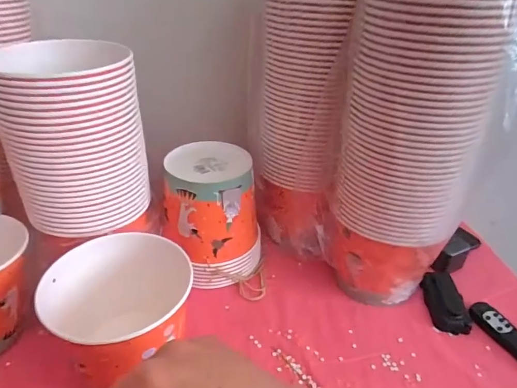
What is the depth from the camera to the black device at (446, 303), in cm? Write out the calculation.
Edges: (431, 271), (457, 334)
Physical size across the line of sight ~ 10.2 cm
Apparent size = sqrt((457 - 431)**2 + (334 - 271)**2) = 68 px
Focal length ~ 390 px
Distance = focal length * physical size / apparent size = 390 * 10.2 / 68 = 58.5 cm
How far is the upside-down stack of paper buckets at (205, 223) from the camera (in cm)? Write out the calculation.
Edges: (201, 142), (218, 288)
Physical size across the line of sight ~ 22.5 cm
Apparent size = sqrt((218 - 201)**2 + (288 - 142)**2) = 147 px
Distance = focal length * physical size / apparent size = 390 * 22.5 / 147 = 59.7 cm
